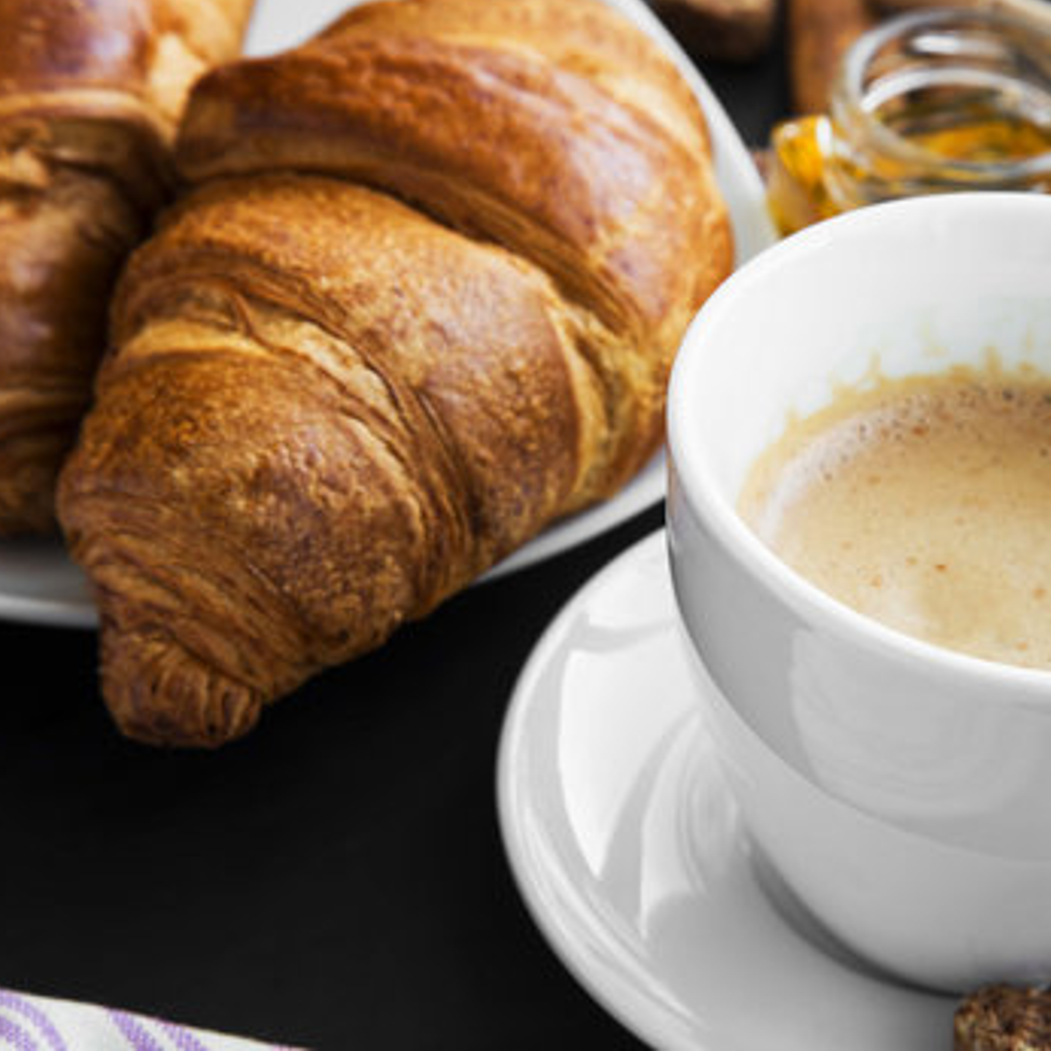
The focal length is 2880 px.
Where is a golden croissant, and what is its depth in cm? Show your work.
Location: (381, 338)
Edges: (107, 703), (624, 22)
Size in pixels = sqrt((624 - 107)**2 + (703 - 22)**2) = 855 px
Physical size ~ 11.5 cm
Depth = focal length * physical size / size in pixels = 2880 * 11.5 / 855 = 38.7 cm
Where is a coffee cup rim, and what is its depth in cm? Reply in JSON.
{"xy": [991, 669], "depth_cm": 30.2}
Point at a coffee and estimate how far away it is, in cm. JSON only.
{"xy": [1037, 523], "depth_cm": 35.2}
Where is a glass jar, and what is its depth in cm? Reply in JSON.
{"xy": [949, 116], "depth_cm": 47.4}
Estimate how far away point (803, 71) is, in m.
0.503
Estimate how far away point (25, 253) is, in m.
0.400
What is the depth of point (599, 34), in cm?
42.7
